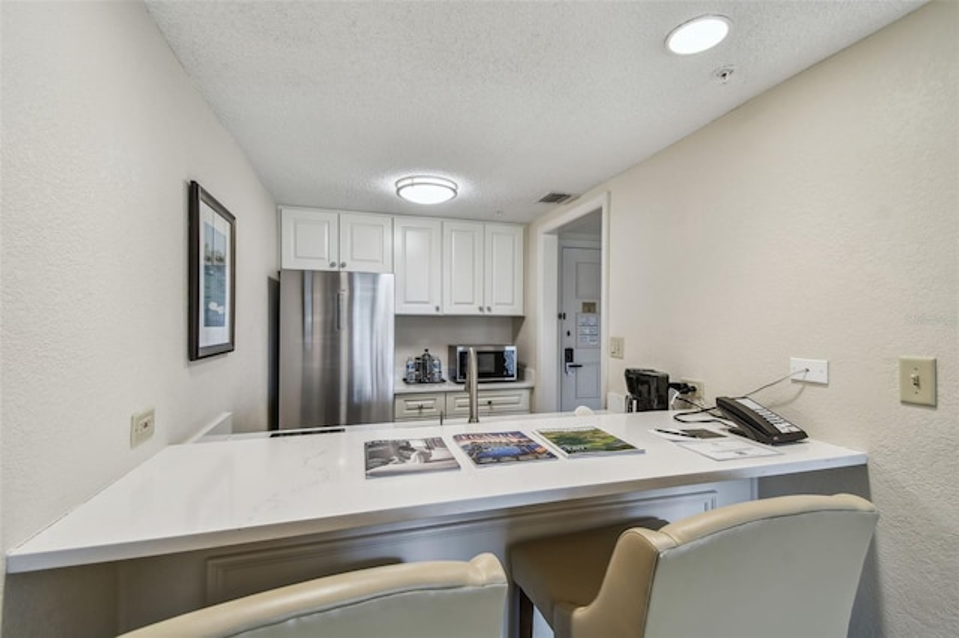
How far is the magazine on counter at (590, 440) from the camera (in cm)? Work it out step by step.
Opposite edges: (537, 432), (643, 452)
Physical size across the line of sight ≈ 33.5 cm
Size in the image = √((643 − 537)² + (452 − 432)²) = 108 px
Focal length ≈ 400 px
Depth = focal length × physical size ÷ size in the image = 400 × 33.5 ÷ 108 = 124.1 cm
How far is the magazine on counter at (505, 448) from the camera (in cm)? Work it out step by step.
Opposite edges: (453, 437), (557, 457)
Physical size across the line of sight ≈ 31.0 cm
Size in the image = √((557 − 453)² + (457 − 437)²) = 106 px
Depth = focal length × physical size ÷ size in the image = 400 × 31.0 ÷ 106 = 117.0 cm
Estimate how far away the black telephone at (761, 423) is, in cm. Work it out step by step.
Opposite edges: (717, 396), (796, 442)
Physical size across the line of sight ≈ 29.5 cm
Size in the image = √((796 − 717)² + (442 − 396)²) = 91 px
Depth = focal length × physical size ÷ size in the image = 400 × 29.5 ÷ 91 = 129.7 cm
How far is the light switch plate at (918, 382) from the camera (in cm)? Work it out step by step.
Opposite edges: (919, 357), (919, 406)
Physical size across the line of sight ≈ 13.3 cm
Size in the image = 406 − 357 = 49 px
Depth = focal length × physical size ÷ size in the image = 400 × 13.3 ÷ 49 = 108.6 cm
